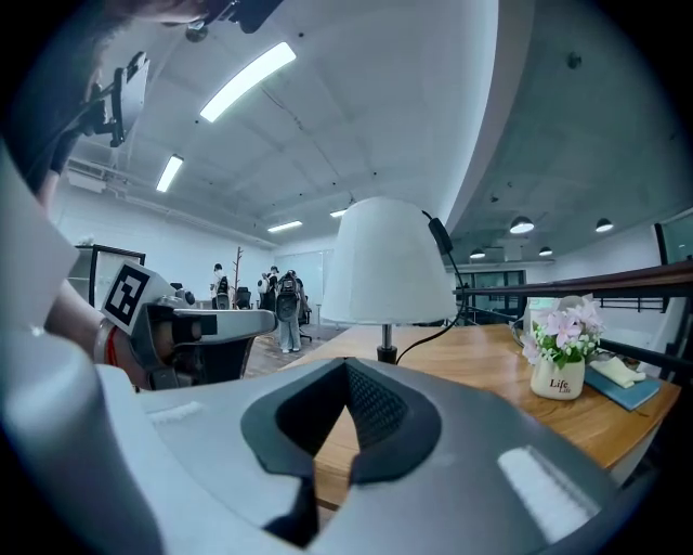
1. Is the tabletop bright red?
No, the tabletop is brown wood.
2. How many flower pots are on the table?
One
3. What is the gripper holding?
Nothing
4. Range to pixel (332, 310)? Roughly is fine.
197 mm
